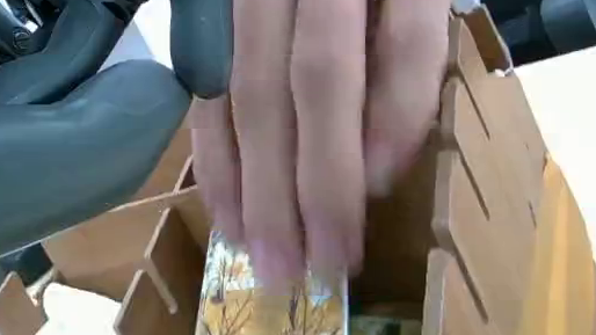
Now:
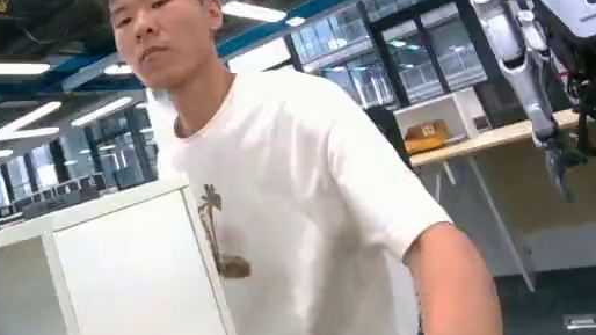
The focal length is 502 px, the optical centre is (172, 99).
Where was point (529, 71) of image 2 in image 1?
out of view
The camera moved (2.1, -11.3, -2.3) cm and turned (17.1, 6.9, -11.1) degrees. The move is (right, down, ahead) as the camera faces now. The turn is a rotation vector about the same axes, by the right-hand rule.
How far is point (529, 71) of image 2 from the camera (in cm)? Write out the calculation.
Same point in image 1: out of view, so can't triangulate
Estimated depth ≈ 163.7 cm
